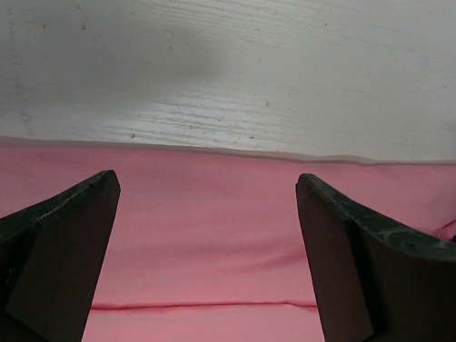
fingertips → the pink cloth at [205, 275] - 13.4 centimeters
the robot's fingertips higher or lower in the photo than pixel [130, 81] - lower
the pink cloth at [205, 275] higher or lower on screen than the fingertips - lower
